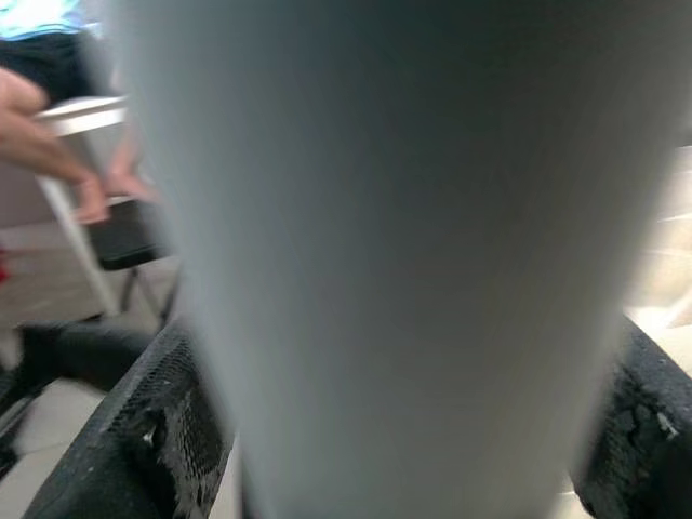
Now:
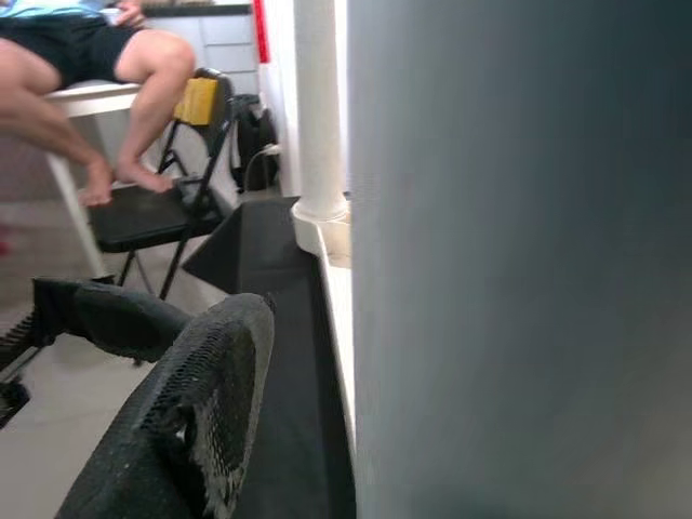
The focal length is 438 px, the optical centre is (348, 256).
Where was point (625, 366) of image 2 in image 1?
moved
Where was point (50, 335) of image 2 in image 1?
moved
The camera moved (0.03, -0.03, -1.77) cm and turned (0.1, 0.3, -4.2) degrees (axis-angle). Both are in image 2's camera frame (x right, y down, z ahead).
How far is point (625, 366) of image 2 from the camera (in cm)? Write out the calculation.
Match in image 1: it moved, so can't triangulate
Depth ≈ 7.0 cm
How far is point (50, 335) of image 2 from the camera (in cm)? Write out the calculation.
Match in image 1: it moved, so can't triangulate
Depth ≈ 18.6 cm
